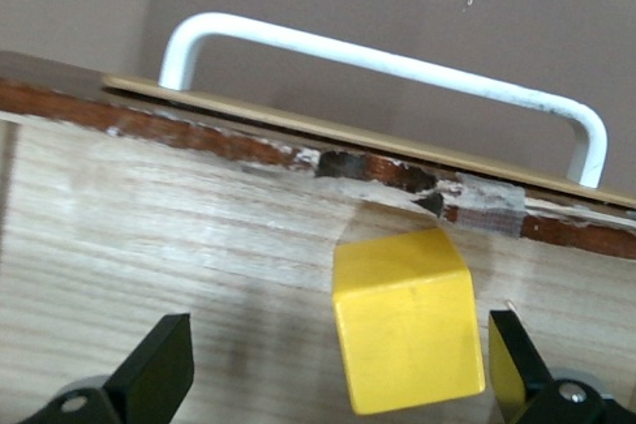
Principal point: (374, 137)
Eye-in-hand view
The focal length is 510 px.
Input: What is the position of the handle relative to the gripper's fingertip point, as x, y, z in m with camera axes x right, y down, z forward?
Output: -0.054, -0.096, 0.012
